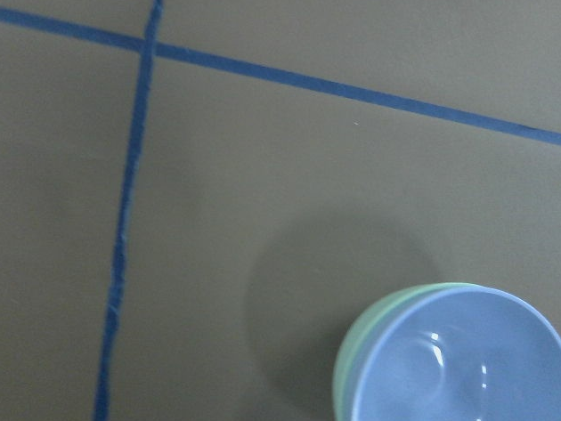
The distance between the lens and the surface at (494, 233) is three hundred thirty millimetres.
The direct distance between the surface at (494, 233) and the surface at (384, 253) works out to ninety-five millimetres.
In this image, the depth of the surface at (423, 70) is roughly three hundred twenty-two millimetres.
